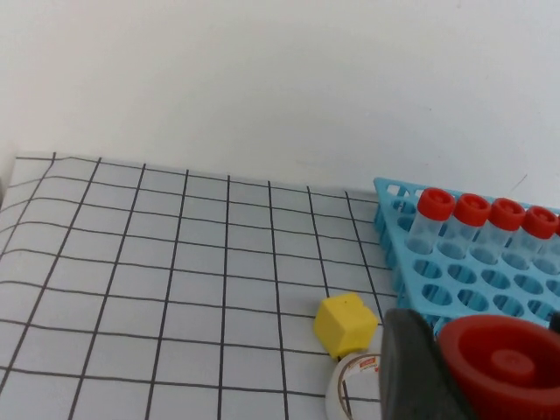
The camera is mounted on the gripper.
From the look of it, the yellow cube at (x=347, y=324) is 44.1 centimetres from the camera.
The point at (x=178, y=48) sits 58.3 centimetres from the camera.
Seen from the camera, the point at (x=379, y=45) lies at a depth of 59.1 centimetres.
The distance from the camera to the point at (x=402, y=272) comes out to 49.8 centimetres.
